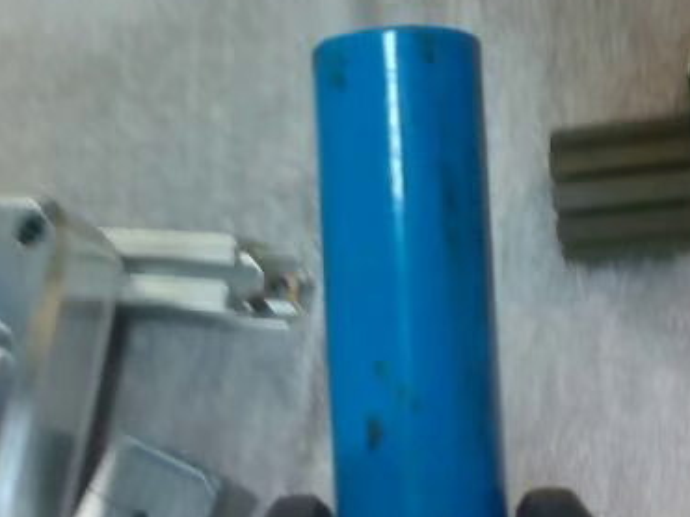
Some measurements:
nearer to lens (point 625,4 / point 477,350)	Point 477,350.
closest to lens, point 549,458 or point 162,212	Point 549,458.
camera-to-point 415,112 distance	3.9 inches.
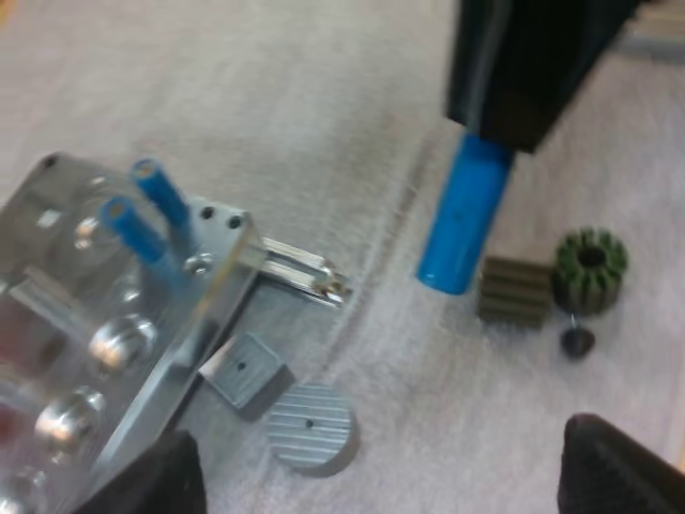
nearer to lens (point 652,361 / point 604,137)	Point 652,361.
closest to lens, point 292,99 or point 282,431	Point 282,431.
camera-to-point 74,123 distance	22.9 inches.
